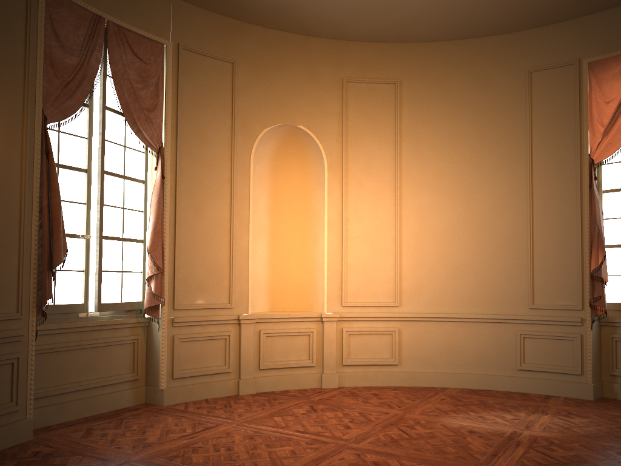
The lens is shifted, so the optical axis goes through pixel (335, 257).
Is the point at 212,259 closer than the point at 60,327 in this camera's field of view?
No

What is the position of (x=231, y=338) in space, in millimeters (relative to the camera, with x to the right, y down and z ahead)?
(-1155, 893, 5976)

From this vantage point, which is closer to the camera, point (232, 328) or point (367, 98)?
point (232, 328)

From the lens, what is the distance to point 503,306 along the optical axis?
6361 millimetres

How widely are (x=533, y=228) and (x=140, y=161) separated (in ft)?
14.5

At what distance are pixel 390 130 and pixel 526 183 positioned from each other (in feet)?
5.75

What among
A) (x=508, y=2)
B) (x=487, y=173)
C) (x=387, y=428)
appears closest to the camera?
(x=387, y=428)

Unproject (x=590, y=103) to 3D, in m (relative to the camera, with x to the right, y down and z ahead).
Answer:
(2.83, -1.71, 5.97)

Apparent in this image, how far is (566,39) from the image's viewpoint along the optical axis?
6.14 m

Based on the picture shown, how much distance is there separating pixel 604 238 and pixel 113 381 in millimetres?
5305

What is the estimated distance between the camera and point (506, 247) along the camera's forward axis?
6371mm

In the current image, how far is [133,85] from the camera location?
5.32m

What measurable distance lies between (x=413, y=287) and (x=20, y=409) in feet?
14.0

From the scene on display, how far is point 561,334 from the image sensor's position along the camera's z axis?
603 centimetres

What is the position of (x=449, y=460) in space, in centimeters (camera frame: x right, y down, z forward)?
(81, 145, 384)

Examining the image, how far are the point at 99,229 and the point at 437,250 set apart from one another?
12.5 ft

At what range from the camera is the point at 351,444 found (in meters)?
4.21

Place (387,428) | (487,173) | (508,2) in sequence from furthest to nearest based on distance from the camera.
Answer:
(487,173) → (508,2) → (387,428)

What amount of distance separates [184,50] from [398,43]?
8.67ft

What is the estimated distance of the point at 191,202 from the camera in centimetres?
576

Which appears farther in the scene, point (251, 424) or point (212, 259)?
point (212, 259)

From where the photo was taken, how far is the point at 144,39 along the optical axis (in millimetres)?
5434

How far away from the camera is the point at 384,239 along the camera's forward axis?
261 inches
